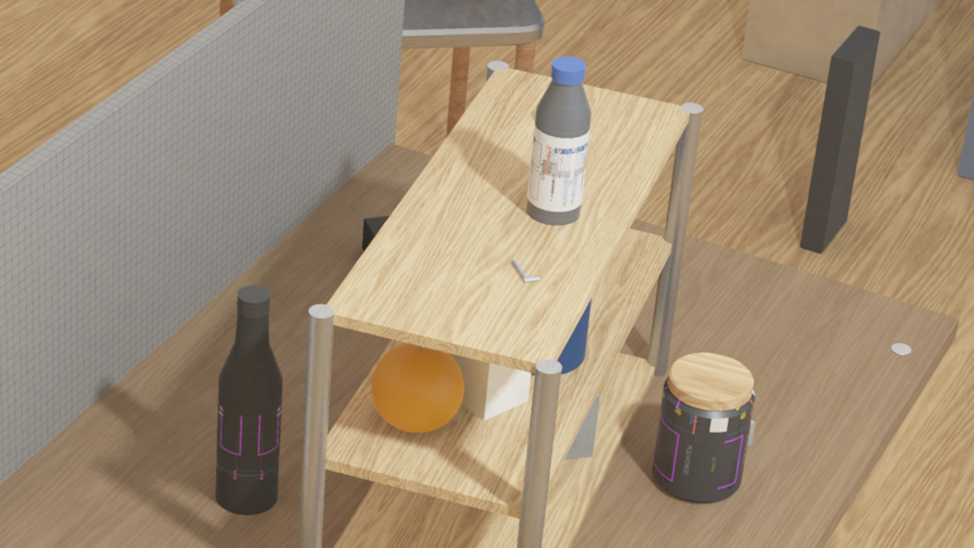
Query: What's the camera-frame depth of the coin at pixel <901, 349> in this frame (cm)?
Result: 280 centimeters
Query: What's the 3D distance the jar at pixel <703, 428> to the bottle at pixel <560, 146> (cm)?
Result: 35 centimeters
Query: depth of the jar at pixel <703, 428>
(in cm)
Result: 248 centimeters
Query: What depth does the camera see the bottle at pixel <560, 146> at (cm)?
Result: 231 centimeters
